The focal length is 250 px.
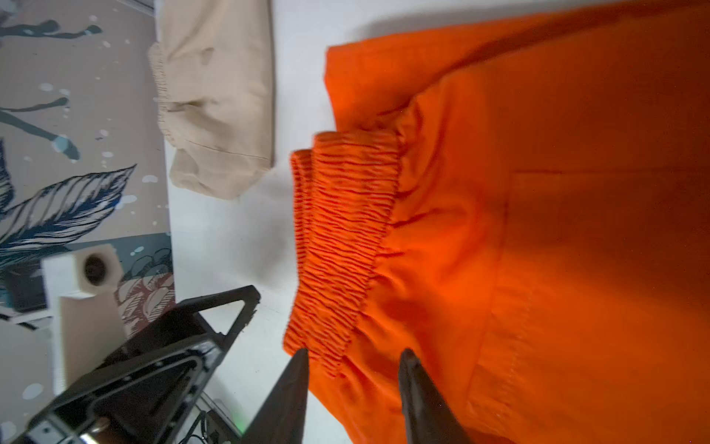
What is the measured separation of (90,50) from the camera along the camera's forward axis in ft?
1.524

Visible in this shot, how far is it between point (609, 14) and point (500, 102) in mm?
51

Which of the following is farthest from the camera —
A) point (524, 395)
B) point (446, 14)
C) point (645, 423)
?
point (446, 14)

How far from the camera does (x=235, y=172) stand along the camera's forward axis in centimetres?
28.2

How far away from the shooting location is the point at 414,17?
173 mm

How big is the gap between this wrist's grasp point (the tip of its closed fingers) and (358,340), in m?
0.077

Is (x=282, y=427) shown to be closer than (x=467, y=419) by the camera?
Yes

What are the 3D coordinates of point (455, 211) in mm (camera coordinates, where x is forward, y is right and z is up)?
(142, 58, 4)

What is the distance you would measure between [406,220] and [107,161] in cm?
62.6

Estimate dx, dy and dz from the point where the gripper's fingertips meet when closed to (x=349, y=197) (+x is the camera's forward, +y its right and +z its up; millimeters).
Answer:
(51, -1, 62)

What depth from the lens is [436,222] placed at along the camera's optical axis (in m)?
0.147

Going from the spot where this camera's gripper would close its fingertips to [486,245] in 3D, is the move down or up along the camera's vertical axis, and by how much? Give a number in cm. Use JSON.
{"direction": "up", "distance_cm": 3.7}

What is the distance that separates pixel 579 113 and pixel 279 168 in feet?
0.830

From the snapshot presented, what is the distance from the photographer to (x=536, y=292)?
131 millimetres

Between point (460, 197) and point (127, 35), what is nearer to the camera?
point (460, 197)

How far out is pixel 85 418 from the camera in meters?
0.131

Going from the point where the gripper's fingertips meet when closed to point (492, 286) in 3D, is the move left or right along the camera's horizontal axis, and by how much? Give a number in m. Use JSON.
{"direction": "right", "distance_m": 0.081}

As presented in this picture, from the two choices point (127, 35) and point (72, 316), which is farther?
point (127, 35)

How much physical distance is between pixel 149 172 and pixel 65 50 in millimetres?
221

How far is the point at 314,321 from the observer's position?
0.572 ft

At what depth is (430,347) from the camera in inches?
6.29

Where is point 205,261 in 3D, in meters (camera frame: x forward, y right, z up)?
(0.427, -0.255, -0.069)

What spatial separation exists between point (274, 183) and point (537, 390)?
27.5 centimetres

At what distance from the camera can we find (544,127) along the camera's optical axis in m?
0.117

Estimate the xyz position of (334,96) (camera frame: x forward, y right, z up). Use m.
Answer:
(0.182, -0.014, 0.083)

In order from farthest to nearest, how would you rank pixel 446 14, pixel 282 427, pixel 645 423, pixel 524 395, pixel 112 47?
pixel 112 47, pixel 446 14, pixel 524 395, pixel 645 423, pixel 282 427

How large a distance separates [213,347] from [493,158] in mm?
189
